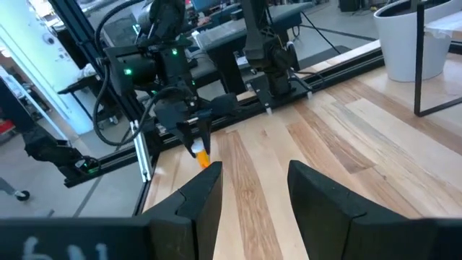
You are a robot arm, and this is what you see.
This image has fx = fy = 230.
In the pointing direction, the distance still to close between the jaws and the small orange medicine bottle seen at (x=203, y=156) is 315 mm.
The left/right gap between the gripper fingers and the small orange medicine bottle seen at (x=203, y=156) measures 69 mm to the left.
